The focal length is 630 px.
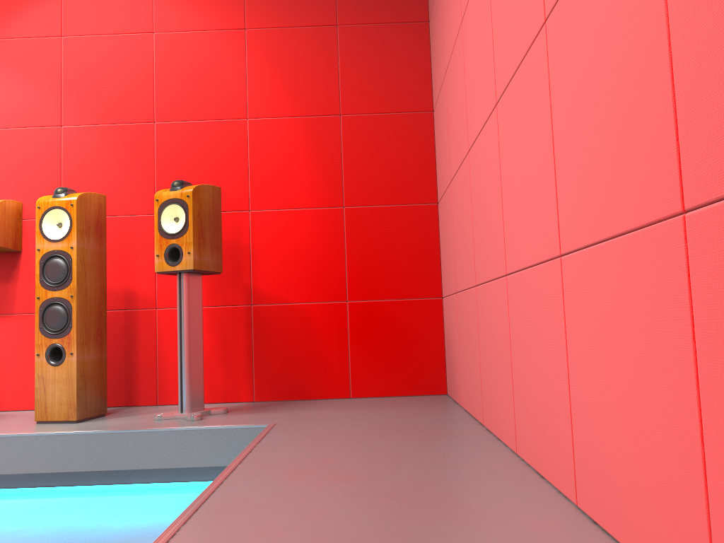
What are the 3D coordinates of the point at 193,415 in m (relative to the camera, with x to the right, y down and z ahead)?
(-0.71, 0.61, 2.65)

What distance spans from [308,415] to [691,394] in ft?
6.74

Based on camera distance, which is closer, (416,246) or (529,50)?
(529,50)

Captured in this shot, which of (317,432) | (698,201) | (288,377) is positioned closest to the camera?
(698,201)

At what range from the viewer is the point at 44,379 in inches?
108

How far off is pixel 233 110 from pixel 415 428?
2.01 metres

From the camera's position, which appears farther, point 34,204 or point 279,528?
point 34,204

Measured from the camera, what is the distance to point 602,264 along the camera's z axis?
3.47ft

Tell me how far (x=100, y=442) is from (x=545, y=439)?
1.78 m

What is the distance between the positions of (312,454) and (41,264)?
168 cm

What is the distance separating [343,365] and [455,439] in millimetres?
1305

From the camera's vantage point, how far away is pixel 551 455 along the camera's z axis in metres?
1.41

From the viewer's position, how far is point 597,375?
110 centimetres

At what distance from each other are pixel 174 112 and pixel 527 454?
2618 millimetres

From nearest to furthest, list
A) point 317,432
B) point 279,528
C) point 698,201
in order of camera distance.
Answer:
point 698,201, point 279,528, point 317,432

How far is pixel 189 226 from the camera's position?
8.96ft

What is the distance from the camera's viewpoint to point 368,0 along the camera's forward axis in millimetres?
3415

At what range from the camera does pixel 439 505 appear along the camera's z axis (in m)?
1.29

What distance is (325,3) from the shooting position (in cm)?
341

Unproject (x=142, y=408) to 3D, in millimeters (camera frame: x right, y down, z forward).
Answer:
(-1106, 689, 3158)

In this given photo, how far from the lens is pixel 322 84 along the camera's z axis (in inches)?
133

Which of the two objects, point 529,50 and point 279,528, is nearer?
point 279,528

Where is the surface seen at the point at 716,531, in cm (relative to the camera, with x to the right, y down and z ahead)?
(42, 31, 74)
